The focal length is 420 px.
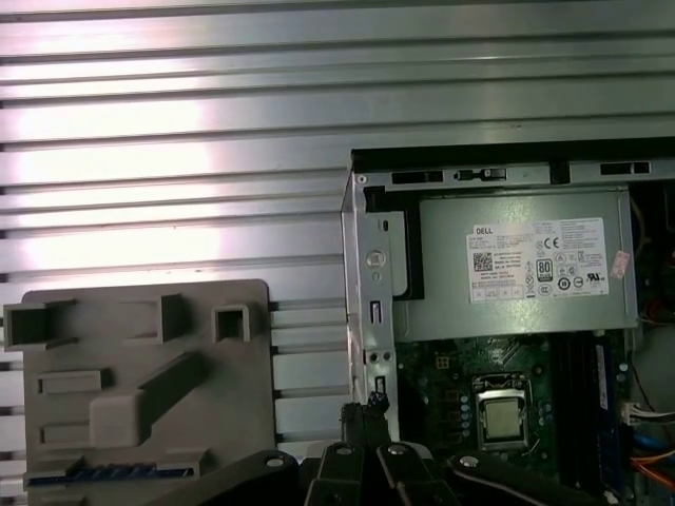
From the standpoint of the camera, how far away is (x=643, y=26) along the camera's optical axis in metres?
0.396

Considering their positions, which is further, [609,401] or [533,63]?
[533,63]

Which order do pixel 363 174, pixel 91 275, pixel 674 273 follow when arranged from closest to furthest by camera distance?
1. pixel 363 174
2. pixel 674 273
3. pixel 91 275

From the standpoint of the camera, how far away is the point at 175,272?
37.9 cm

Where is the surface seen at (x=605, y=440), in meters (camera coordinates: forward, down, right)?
(0.347, 0.154, 0.226)

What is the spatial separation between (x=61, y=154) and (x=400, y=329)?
0.353 meters

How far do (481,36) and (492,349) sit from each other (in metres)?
0.291

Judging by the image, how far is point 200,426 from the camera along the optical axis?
0.368 meters

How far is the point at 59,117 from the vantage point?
0.381m

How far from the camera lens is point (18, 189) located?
380 mm

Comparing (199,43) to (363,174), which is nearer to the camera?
(363,174)

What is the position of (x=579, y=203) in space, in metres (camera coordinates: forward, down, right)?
(0.228, -0.030, 0.133)

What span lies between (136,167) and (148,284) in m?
0.108

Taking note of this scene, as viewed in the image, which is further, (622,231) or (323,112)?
(323,112)

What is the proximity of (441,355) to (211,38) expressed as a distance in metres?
0.356

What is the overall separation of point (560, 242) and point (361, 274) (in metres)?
0.113

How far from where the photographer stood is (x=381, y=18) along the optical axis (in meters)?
0.389

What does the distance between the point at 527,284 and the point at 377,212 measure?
0.092 metres

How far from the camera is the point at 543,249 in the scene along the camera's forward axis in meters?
0.227

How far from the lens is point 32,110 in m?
0.381

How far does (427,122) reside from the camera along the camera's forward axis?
387 mm

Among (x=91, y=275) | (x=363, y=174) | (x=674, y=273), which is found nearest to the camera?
(x=363, y=174)

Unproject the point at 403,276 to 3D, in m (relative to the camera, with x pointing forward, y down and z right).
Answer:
(0.213, 0.010, 0.034)
